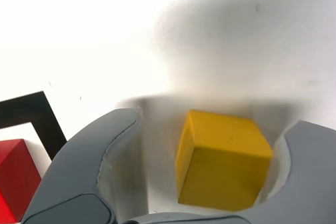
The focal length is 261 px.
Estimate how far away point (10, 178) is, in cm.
16.3
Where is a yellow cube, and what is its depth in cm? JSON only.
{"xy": [222, 164], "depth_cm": 12.2}
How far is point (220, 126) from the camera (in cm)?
14.1
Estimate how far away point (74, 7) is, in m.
0.13
